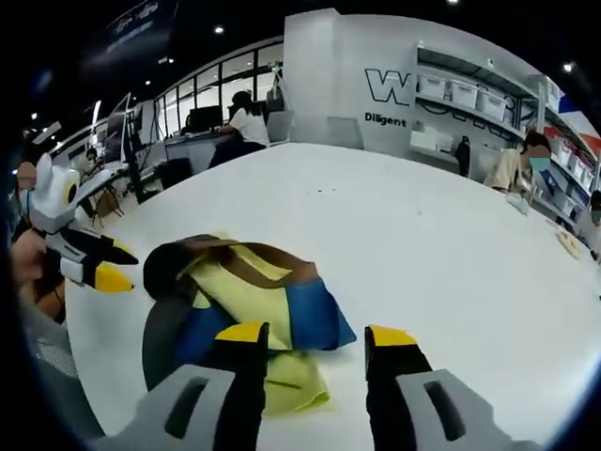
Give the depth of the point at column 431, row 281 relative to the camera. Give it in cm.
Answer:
roughly 22.5 cm
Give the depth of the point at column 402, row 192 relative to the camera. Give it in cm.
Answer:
roughly 46.6 cm
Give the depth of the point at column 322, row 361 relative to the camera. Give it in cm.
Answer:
roughly 15.1 cm
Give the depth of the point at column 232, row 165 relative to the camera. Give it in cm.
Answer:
roughly 66.2 cm
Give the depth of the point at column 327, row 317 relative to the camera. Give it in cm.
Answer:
roughly 15.7 cm
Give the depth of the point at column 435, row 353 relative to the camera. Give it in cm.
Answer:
roughly 14.4 cm
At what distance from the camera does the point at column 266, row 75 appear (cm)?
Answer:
roughly 253.8 cm
